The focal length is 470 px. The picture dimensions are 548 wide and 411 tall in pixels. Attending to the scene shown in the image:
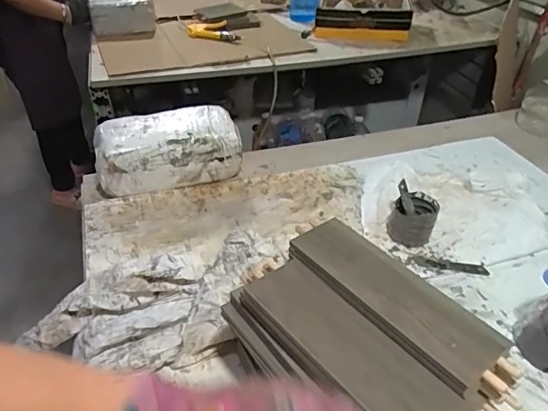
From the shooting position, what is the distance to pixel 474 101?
169.3 centimetres

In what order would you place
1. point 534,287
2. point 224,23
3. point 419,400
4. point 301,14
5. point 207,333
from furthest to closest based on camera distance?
point 301,14
point 224,23
point 534,287
point 207,333
point 419,400

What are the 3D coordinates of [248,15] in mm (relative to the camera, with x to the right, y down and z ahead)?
(-90, -663, 1653)

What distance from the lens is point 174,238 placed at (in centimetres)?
73.4

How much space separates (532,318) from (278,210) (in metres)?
0.395

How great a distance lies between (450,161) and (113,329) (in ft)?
2.264

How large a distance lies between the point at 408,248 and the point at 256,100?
4.204 ft

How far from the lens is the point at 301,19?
1.800 metres

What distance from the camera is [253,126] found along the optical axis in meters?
1.880

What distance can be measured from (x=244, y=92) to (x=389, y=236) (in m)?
1.230

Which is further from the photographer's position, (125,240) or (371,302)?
(125,240)

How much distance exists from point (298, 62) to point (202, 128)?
719mm

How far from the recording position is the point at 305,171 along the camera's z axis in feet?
2.912

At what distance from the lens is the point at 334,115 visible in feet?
6.136

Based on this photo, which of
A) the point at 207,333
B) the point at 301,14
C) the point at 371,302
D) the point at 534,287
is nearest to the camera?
the point at 371,302

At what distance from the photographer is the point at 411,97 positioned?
76.92 inches

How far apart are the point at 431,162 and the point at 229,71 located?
28.46 inches

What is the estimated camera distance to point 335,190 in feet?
2.790

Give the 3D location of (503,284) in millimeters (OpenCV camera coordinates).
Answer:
(319, 110, 682)

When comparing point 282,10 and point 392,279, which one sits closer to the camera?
point 392,279

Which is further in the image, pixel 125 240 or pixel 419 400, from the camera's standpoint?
pixel 125 240

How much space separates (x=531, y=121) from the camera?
1067mm

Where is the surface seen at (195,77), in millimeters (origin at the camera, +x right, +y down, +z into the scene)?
(-240, -389, 1426)
